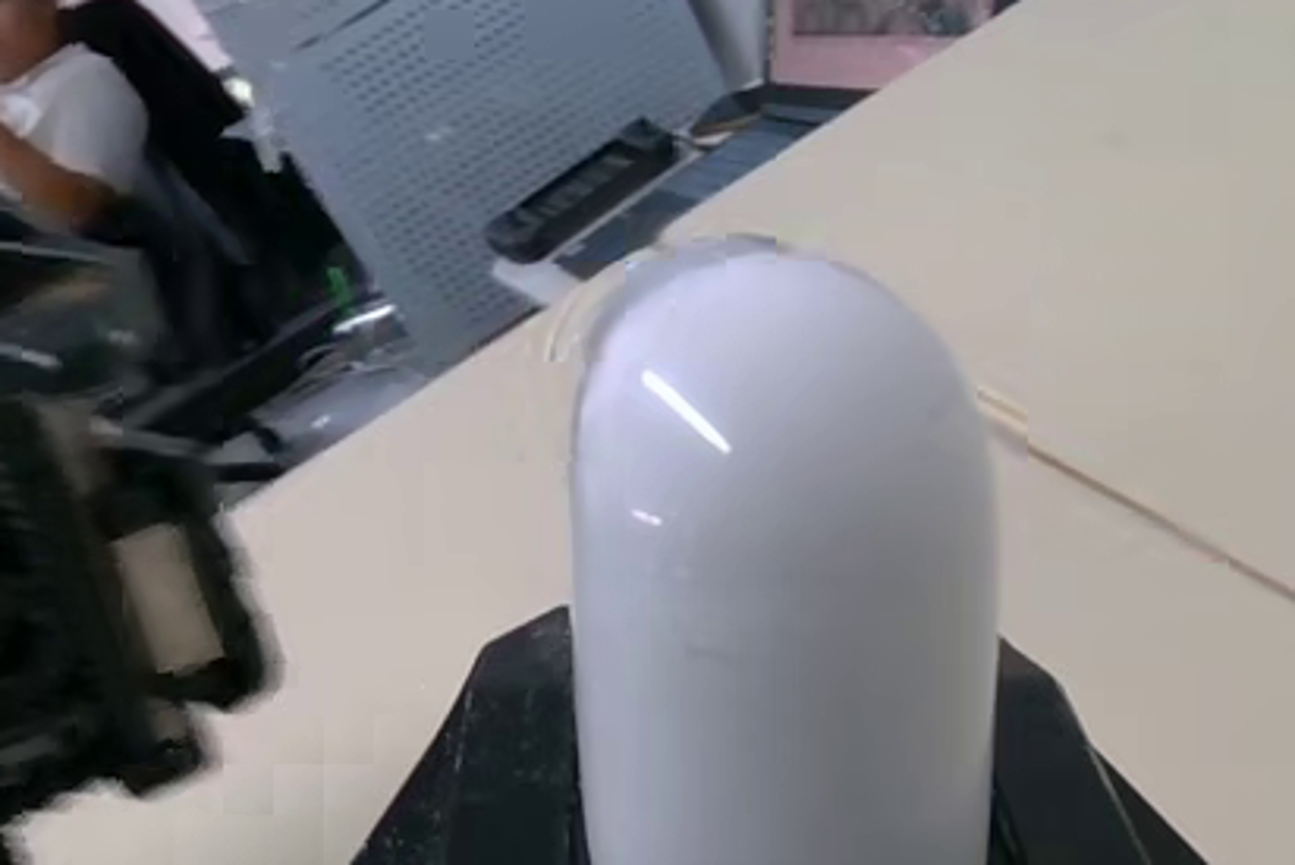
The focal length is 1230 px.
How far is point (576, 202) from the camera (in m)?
1.104
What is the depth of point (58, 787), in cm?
15.9
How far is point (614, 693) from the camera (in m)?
0.062
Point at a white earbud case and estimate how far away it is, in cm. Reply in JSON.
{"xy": [787, 699], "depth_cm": 5.8}
